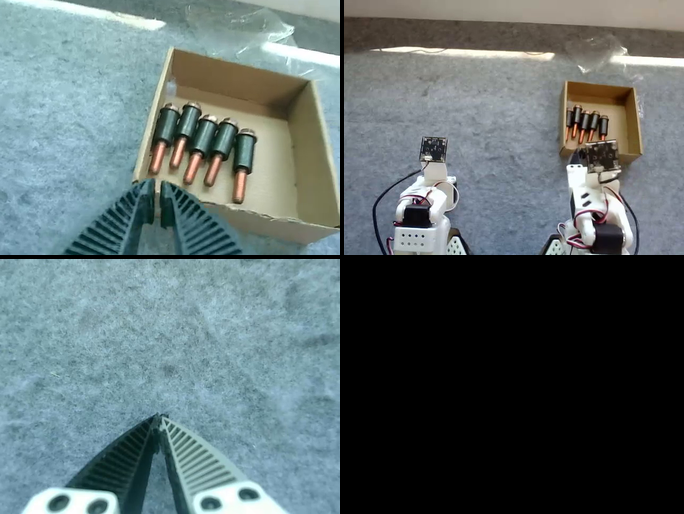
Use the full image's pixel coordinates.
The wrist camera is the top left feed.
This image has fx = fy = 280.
Q1. What's the range from the camera to the cardboard box at (318, 158)? Answer in a sentence.
A1. I'd say 9.3 inches.

Q2. Compute the norm of the vector from the spot at (16, 126) to the cardboard box at (318, 158). Tell me briefly.
A2. Looks like 10.5 inches.

Q3. What's the range from the camera to the spot at (220, 140)? Answer in a sentence.
A3. It's 10.1 inches away.

Q4. please estimate depth for the spot at (320, 93)
Tell me briefly.
A4. About 13.6 inches.

Q5. The spot at (151, 130) vs the spot at (170, 39), which is nearer the lens? Answer in a sentence.
A5. I'd say the spot at (151, 130).

Q6. Range to the spot at (16, 126)? Answer in a sentence.
A6. The camera is 10.0 inches from the spot at (16, 126).

Q7. Find the distance between the spot at (38, 81) and the camera. Answer in a sentence.
A7. It's about 11.4 inches away.

Q8. Depth to the spot at (41, 76), please. Tell me briefly.
A8. Depth: 11.5 inches.

